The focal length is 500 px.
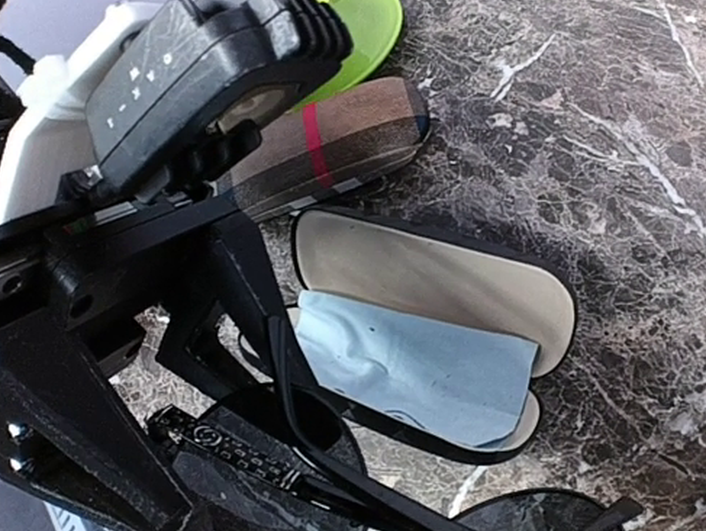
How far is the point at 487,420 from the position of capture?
0.212m

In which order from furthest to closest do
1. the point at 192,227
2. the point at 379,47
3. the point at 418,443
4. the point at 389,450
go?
the point at 379,47 → the point at 389,450 → the point at 418,443 → the point at 192,227

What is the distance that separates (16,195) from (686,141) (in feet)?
1.001

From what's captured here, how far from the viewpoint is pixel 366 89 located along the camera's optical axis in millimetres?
300

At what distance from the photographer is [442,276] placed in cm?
23.3

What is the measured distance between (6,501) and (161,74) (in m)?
0.499

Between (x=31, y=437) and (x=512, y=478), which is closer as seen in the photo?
(x=31, y=437)

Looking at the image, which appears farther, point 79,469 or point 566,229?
point 566,229

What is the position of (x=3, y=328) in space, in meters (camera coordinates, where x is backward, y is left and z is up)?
(-0.085, 0.073, -0.012)

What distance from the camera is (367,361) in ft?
0.832

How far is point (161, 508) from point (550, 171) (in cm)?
25.2

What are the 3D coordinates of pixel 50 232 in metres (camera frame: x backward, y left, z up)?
(-0.111, 0.077, 0.009)

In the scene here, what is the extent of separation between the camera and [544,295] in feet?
0.664

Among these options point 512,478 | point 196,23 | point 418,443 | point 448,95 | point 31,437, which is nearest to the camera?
point 196,23

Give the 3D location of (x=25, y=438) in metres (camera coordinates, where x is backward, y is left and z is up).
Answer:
(-0.100, 0.082, -0.042)

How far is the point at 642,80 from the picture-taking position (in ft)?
0.845

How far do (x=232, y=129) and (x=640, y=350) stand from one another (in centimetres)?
20.7

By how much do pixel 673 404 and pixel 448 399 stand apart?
11.0cm

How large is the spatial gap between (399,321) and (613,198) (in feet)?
0.441

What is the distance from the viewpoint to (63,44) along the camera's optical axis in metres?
0.524

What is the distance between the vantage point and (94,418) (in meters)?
0.093

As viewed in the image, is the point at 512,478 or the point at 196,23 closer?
the point at 196,23

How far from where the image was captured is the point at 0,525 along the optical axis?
36.1cm
